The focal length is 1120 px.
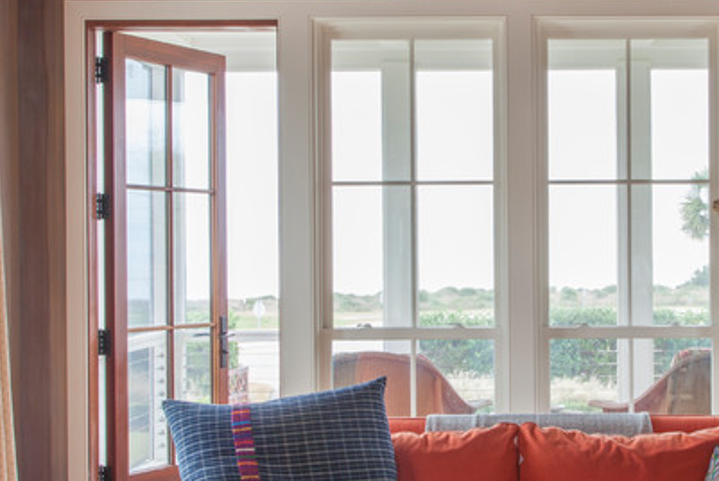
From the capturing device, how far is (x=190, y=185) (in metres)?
5.40

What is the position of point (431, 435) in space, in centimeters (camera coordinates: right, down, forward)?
(21, 56, 322)

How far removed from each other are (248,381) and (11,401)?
3.24 meters

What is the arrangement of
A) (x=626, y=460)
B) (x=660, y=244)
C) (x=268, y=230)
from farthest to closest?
(x=268, y=230)
(x=660, y=244)
(x=626, y=460)

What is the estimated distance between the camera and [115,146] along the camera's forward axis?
5.10m

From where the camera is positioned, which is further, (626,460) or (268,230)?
(268,230)

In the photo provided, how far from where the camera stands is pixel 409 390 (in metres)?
4.83

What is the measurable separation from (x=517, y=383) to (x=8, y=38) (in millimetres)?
2593

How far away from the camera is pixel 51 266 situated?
200 inches

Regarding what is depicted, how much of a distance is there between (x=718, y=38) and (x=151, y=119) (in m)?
2.54

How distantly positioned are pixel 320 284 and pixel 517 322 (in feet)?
2.81

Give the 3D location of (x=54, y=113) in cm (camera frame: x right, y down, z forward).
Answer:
(-128, -54, 507)

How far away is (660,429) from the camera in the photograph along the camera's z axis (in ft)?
11.0

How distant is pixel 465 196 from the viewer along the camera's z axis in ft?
15.8

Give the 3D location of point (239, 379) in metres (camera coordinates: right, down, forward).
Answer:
(-0.69, 0.82, 6.81)

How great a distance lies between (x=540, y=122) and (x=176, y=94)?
1.70m

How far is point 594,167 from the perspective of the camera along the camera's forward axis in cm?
476

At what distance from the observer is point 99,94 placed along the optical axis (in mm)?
5101

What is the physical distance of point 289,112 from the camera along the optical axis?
16.0ft

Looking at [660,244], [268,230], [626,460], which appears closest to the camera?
[626,460]

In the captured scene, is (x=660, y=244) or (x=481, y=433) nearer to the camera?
(x=481, y=433)

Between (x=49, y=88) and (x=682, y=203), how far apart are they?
276cm

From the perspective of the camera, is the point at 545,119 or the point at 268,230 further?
the point at 268,230
